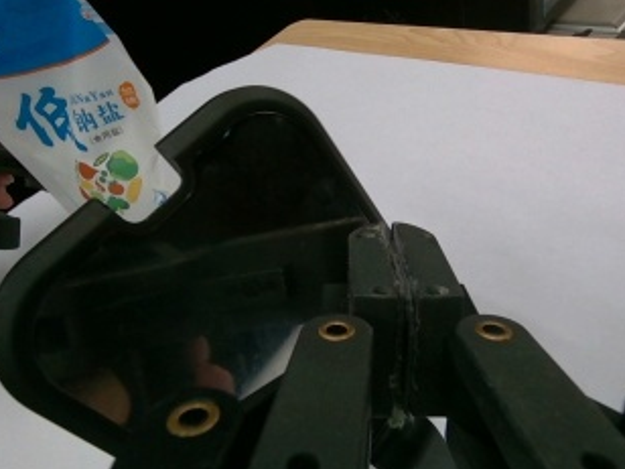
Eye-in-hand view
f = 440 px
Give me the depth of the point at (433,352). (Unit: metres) 0.08 m
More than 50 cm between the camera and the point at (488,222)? No
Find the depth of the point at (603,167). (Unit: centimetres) 23 cm
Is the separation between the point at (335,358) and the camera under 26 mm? No
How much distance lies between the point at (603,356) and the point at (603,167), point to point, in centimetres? 12 cm
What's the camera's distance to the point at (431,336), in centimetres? 8 cm
